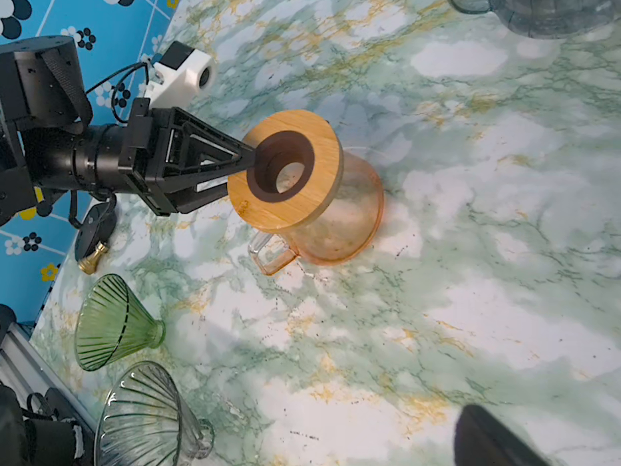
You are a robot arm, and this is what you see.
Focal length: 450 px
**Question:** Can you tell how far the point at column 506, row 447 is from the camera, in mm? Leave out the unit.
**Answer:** 90

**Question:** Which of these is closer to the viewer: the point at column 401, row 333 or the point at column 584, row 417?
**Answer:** point at column 584, row 417

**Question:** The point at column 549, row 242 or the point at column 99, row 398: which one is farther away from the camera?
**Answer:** point at column 99, row 398

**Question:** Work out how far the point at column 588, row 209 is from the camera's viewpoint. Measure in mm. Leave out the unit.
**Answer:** 339

